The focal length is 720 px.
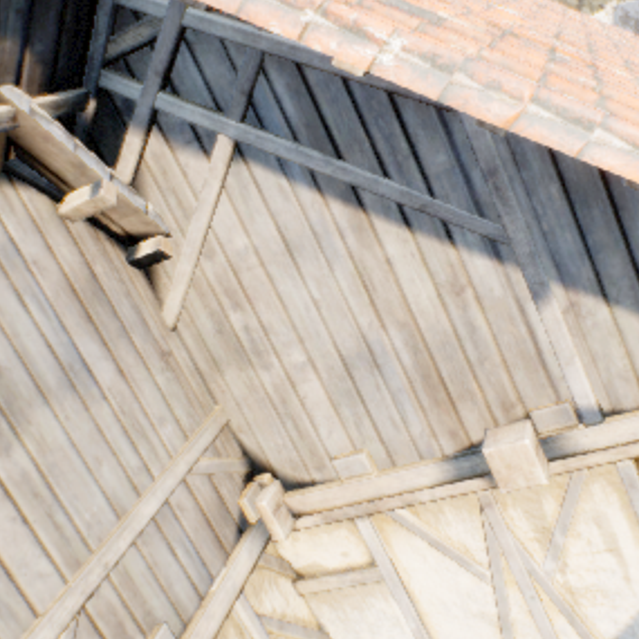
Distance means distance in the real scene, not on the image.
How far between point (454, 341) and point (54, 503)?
5.64 feet

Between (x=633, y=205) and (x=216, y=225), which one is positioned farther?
(x=216, y=225)

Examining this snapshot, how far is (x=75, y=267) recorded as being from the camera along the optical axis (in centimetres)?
325

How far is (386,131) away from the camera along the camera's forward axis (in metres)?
2.90

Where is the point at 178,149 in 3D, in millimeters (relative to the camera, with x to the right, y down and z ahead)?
(-622, -784, 3278)

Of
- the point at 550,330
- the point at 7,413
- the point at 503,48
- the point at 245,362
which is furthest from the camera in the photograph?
the point at 245,362

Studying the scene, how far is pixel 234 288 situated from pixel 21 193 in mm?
991

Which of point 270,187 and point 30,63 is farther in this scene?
point 270,187

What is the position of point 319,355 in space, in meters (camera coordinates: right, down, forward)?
(0.02, 0.16, 3.51)

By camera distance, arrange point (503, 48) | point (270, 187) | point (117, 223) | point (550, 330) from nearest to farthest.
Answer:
1. point (503, 48)
2. point (550, 330)
3. point (270, 187)
4. point (117, 223)

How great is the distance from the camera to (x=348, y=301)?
332 cm

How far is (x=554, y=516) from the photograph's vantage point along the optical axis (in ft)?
11.7

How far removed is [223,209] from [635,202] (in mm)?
1803

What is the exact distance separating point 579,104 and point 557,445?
1807 millimetres

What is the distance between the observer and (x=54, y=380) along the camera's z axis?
118 inches

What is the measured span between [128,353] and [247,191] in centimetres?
91

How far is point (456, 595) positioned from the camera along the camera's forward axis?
4.00 metres

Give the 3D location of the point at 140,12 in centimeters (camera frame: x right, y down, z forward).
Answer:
(-74, -130, 302)

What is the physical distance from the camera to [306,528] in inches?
160

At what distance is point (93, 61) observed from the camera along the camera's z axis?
318 cm

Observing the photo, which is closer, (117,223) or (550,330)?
(550,330)

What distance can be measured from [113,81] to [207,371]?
1.46 metres

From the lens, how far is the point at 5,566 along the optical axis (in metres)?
2.64
